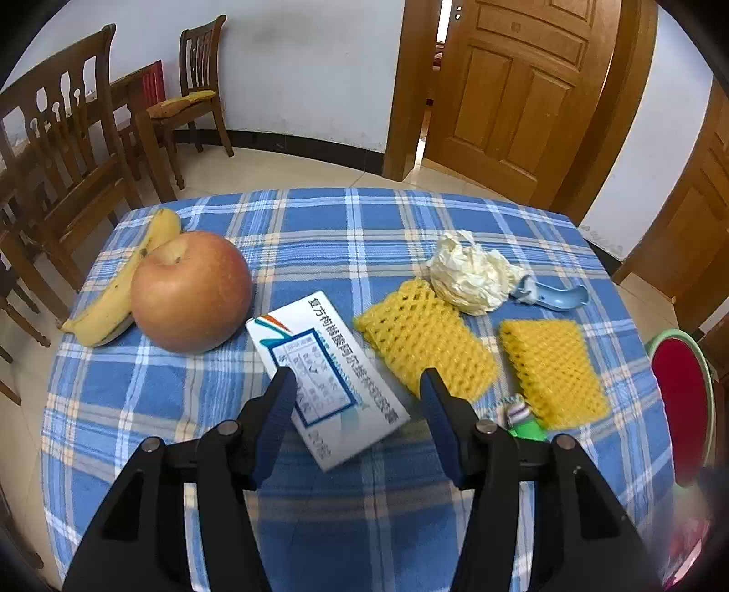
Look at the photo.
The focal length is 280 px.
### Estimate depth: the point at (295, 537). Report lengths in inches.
Looking through the camera, the point at (295, 537) is about 3.8in away.

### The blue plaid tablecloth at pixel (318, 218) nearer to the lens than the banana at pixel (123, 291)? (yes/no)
no

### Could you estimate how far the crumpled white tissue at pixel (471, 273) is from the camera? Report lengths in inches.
The depth of the crumpled white tissue at pixel (471, 273) is 6.2in.

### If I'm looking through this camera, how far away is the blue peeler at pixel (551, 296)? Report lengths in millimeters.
Measured from the camera, the blue peeler at pixel (551, 296) is 190mm away.

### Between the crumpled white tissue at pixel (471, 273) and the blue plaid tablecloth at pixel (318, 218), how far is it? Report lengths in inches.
From the blue plaid tablecloth at pixel (318, 218) to the crumpled white tissue at pixel (471, 273) it is 5.3in.

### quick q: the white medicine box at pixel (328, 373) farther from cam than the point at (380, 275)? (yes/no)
no

